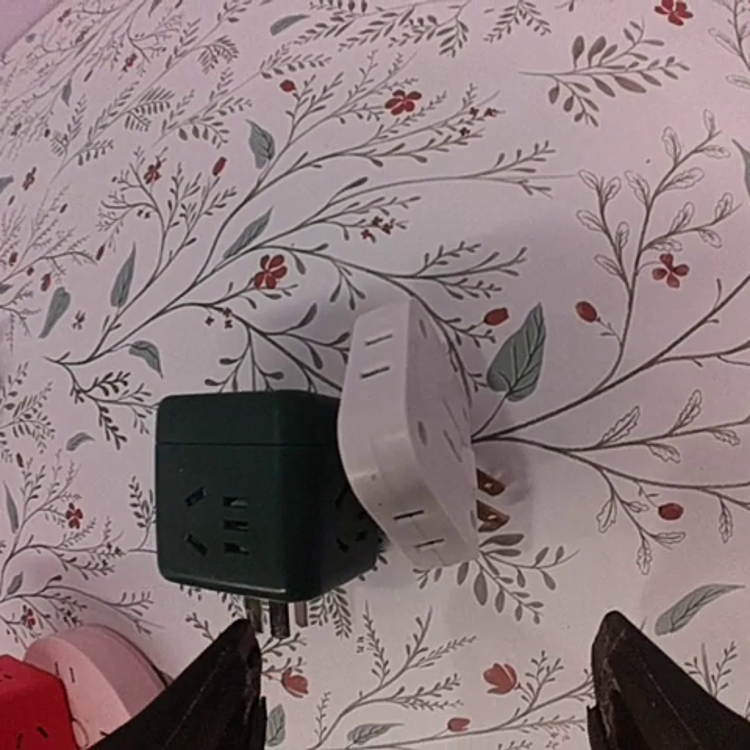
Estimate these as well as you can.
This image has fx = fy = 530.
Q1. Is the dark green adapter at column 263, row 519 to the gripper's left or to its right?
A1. left

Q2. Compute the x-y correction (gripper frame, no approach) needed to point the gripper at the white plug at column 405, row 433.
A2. 0.4 cm left and 2.9 cm up

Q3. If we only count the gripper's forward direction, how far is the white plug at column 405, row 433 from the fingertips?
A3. roughly 3.2 cm

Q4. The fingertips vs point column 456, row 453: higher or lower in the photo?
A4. lower

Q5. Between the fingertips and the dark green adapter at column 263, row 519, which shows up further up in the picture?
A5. the dark green adapter at column 263, row 519

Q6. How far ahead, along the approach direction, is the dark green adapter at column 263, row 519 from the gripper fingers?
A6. roughly 4.1 cm

